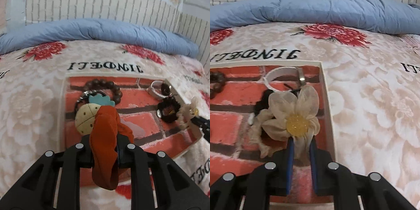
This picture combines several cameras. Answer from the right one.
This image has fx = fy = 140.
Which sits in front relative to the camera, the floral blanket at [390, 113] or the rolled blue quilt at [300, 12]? the floral blanket
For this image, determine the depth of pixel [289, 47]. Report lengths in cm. 35.8 cm
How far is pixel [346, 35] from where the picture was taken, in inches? 18.3 in
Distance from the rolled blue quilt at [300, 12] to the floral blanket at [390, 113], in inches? 22.3 in
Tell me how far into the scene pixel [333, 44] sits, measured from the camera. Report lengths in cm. 37.1 cm
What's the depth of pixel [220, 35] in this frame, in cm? 46.8 cm
